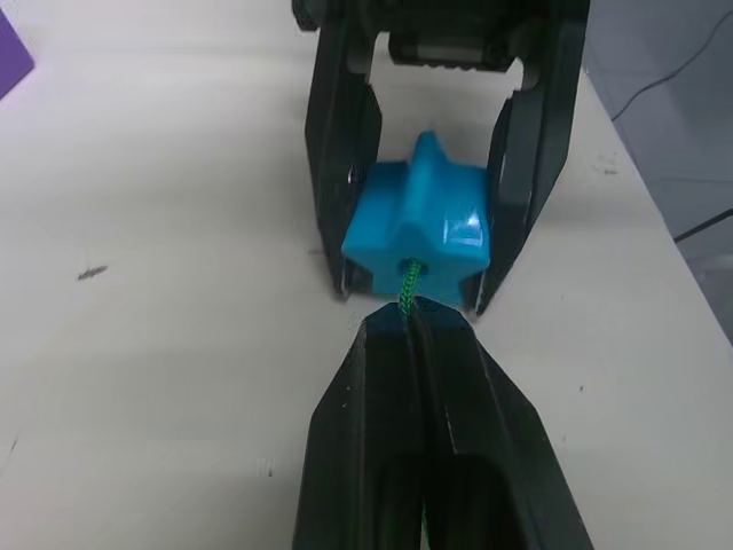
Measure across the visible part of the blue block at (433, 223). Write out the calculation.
Physical size ~ 3.2 cm
Edges: (360, 197), (489, 244)
Size in pixels = sqrt((489 - 360)**2 + (244 - 197)**2) = 137 px
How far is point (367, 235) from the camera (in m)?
0.103
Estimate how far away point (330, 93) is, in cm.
10.7
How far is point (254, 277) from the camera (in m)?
0.122
